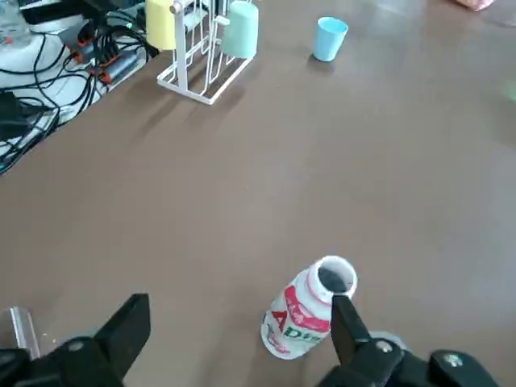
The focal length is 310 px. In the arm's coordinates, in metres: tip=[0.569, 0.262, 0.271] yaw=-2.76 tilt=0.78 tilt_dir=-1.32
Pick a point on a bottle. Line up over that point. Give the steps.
Bottle: at (296, 322)
Spot straight below the gripper: (225, 374)
Error right in the image ≈ 0.057 m
Error up in the image ≈ 0.028 m
Image right, in the arm's axes = (cos(yaw), sin(yaw)) = (cos(-2.76), sin(-2.76)) = (-0.928, -0.372)
Image up, in the arm's axes = (-sin(yaw), cos(yaw)) = (0.372, -0.928)
Move = error right × image right + error up × image up = 0.057 × (-0.928, -0.372) + 0.028 × (0.372, -0.928) = (-0.042, -0.047) m
New position = tip + move = (0.569, 0.262) + (-0.042, -0.047) = (0.527, 0.215) m
Length of the move = √((-0.042)² + (-0.047)²) = 0.063 m
Already lined up (within 0.02 m)? 0.063 ≥ 0.02, so no
